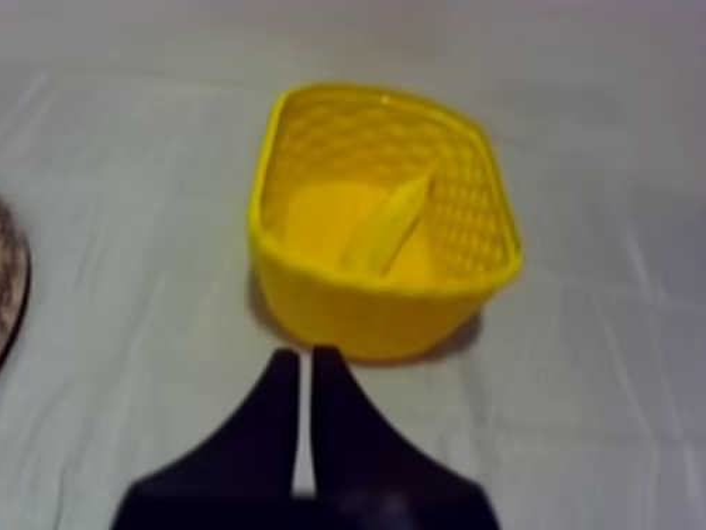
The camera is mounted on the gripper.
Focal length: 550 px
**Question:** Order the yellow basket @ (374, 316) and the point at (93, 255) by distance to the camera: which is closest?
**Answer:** the yellow basket @ (374, 316)

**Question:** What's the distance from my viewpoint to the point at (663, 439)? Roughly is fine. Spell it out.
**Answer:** sixteen inches

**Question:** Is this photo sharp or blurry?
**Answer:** The photo is blurry, with soft edges throughout.

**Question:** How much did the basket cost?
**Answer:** Can't tell from the photo.

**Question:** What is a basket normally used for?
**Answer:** A basket is normally used for holding, storing or carrying things.

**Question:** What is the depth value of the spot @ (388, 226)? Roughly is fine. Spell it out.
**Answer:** nineteen inches

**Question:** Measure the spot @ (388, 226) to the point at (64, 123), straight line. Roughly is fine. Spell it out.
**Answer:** fourteen inches

